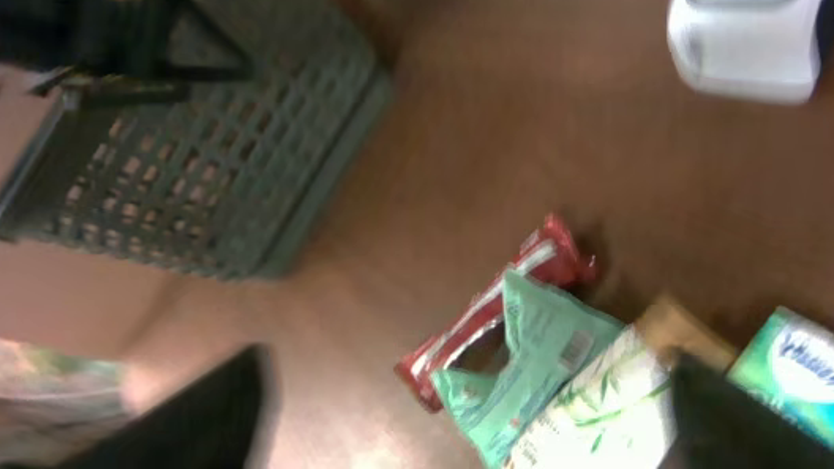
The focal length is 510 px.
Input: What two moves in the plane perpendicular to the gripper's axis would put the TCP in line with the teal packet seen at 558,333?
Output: right by 5.6 cm; down by 14.1 cm
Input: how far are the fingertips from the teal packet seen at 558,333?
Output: 22.9 cm
